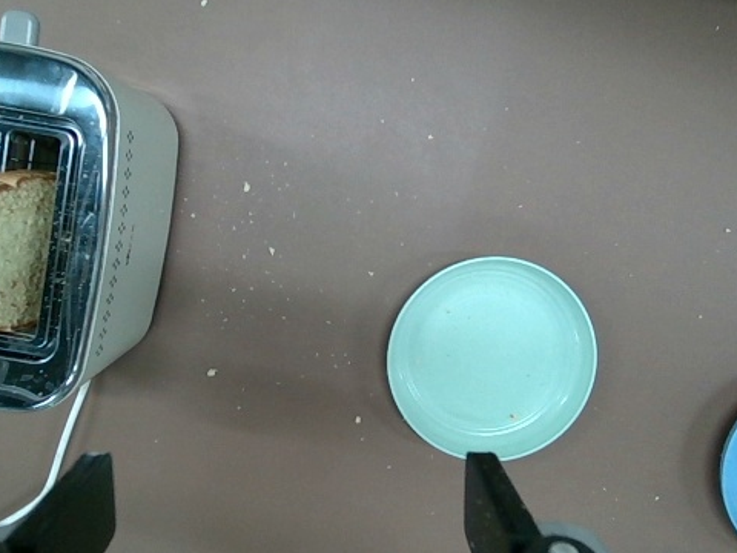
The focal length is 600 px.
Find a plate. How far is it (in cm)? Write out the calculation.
Location: (493, 341)
Opposite edges: (387, 357), (596, 357)
Apparent size = 596 - 387 = 209 px
True size: about 19.9 cm
Distance = focal length * true size / apparent size = 600 * 19.9 / 209 = 57.1 cm
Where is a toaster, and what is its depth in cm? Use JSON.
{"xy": [11, 103], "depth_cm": 38.7}
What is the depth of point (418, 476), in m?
0.595
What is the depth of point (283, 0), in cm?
55.8
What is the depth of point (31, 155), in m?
0.414
